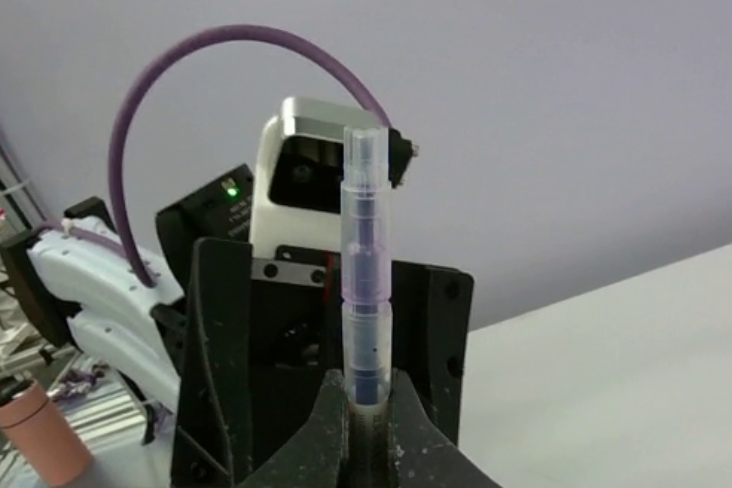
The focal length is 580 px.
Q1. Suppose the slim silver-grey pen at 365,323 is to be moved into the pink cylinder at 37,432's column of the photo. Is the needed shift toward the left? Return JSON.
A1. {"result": "yes"}

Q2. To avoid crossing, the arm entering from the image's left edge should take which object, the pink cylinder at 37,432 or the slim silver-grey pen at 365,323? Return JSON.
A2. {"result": "the pink cylinder"}

